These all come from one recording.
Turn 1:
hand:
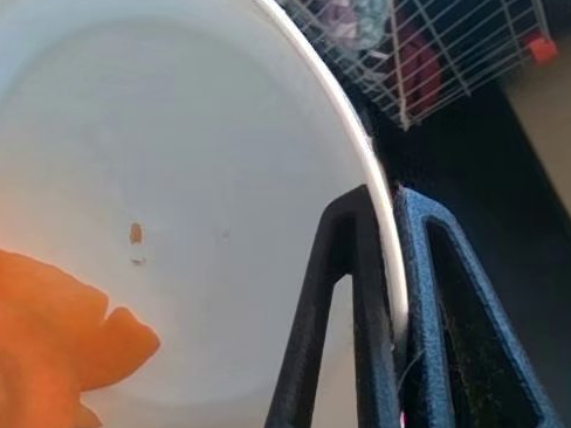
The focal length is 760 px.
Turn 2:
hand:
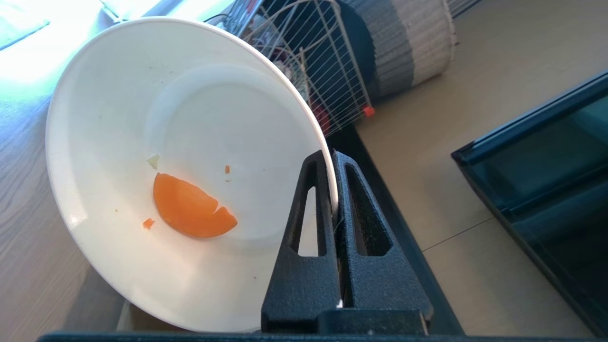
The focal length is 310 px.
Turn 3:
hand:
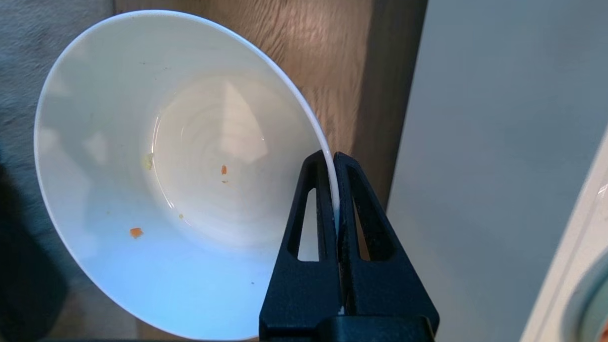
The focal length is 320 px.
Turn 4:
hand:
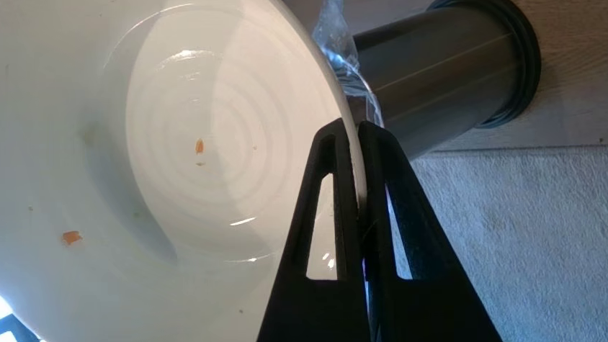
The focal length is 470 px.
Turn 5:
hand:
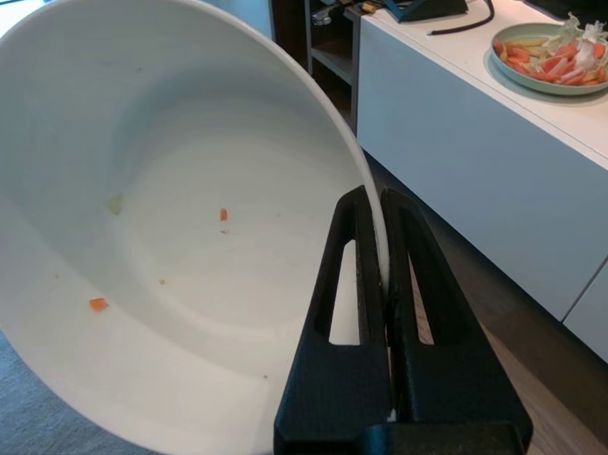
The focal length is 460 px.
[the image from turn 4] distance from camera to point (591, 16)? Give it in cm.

roughly 57.2 cm

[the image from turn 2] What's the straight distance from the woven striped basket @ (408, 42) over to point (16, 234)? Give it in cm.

roughly 105.5 cm

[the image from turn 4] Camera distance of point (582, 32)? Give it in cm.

roughly 58.8 cm

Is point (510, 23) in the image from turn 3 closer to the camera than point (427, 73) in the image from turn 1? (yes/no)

yes

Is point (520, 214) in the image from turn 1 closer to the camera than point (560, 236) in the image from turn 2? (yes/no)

no

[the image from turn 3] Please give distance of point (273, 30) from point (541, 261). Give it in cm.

roughly 50.0 cm

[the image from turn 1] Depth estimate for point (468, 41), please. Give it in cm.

roughly 94.1 cm

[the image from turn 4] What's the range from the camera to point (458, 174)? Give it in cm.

roughly 87.0 cm

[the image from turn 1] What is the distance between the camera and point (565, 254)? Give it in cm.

roughly 89.3 cm

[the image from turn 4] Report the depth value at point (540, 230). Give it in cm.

roughly 76.2 cm

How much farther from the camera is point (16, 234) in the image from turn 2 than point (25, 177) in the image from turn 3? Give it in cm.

9.6 cm

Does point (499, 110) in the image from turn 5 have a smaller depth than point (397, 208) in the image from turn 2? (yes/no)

yes

